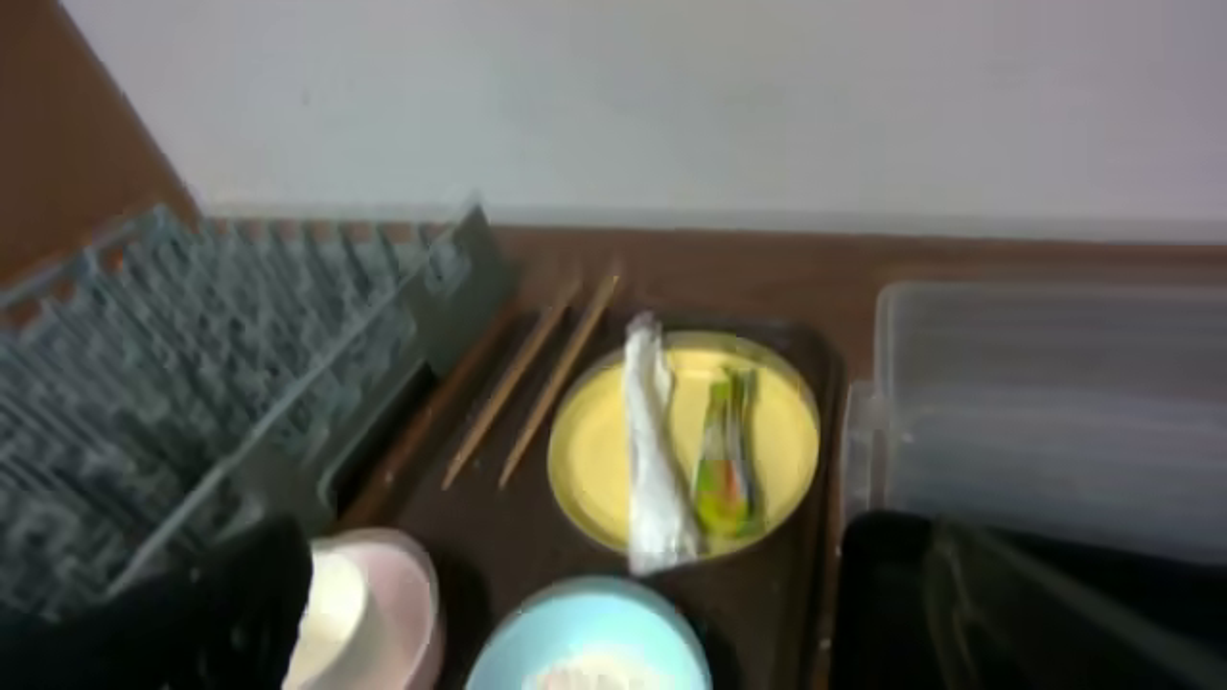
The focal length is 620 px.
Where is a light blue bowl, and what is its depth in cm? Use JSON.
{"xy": [595, 612], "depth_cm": 32.5}
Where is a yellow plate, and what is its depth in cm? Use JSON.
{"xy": [589, 457], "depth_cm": 45.3}
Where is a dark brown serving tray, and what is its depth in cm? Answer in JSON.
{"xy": [505, 545], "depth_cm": 41.4}
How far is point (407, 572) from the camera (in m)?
0.364
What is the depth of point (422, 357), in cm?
53.8
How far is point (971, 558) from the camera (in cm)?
8.0
